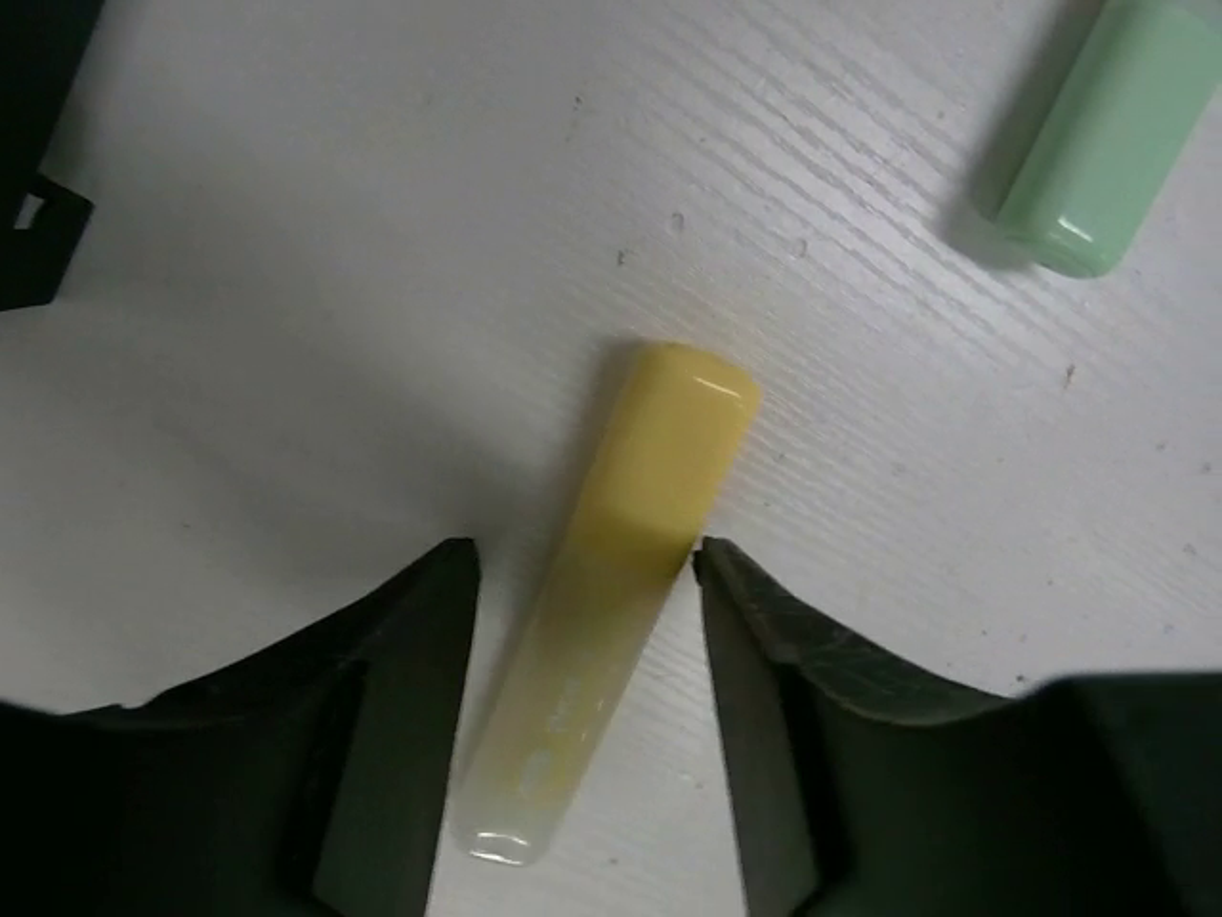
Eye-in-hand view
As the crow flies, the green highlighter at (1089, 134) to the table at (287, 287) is 14.0 centimeters.
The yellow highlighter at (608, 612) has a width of 2.5 centimeters.
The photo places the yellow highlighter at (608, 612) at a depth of 14.6 centimeters.
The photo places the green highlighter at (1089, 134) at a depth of 12.4 centimeters.
